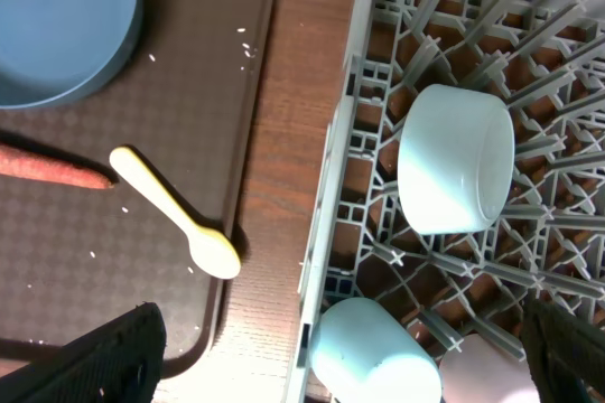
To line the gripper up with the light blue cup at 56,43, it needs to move 0.26m left.
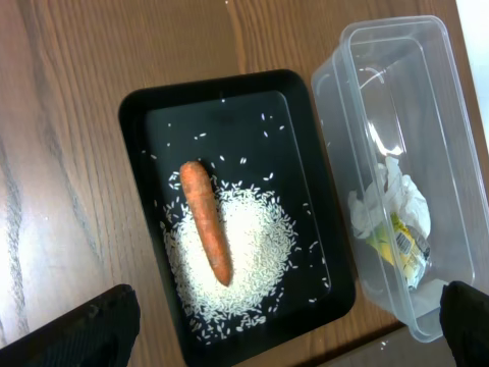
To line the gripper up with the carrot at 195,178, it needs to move 0.09m left.
